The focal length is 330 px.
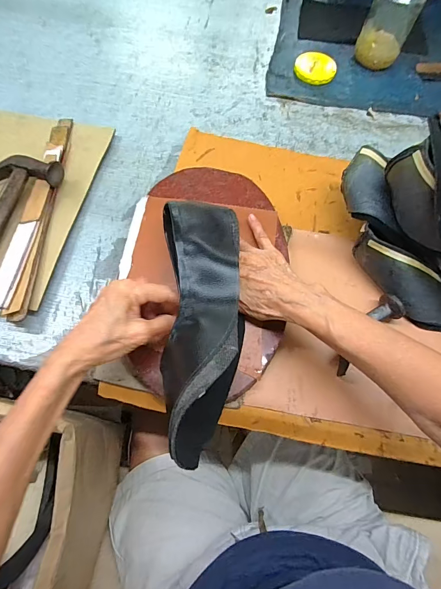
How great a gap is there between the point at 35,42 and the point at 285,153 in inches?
19.34

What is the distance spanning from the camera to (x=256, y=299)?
1.127 feet

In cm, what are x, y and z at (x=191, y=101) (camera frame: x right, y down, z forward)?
(-4.7, -31.8, 54.2)

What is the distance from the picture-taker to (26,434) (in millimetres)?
249

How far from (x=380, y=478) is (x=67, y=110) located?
122.5 cm

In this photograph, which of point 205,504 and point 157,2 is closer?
point 205,504

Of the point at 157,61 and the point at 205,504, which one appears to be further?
the point at 157,61

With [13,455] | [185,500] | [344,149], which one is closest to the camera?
[13,455]

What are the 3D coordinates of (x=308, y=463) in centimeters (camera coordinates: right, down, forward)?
(11.5, 22.2, 43.0)

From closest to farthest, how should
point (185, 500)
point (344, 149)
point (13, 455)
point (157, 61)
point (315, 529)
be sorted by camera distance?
1. point (13, 455)
2. point (315, 529)
3. point (185, 500)
4. point (344, 149)
5. point (157, 61)

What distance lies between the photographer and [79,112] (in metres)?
0.521

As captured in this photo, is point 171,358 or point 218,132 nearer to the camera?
point 171,358

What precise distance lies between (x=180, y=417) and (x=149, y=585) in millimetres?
326

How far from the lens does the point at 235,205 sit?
1.401 feet

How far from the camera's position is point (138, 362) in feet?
1.137

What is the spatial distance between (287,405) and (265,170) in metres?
0.332

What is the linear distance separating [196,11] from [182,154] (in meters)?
0.366

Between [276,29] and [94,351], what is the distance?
0.676 m

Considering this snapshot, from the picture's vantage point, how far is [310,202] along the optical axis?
1.542 ft

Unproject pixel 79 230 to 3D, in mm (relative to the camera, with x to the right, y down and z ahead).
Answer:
(-187, -85, 433)

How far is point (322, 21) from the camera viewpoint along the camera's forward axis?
0.638 m

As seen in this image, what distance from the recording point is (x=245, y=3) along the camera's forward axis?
64.9cm

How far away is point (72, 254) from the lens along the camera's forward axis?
16.62 inches
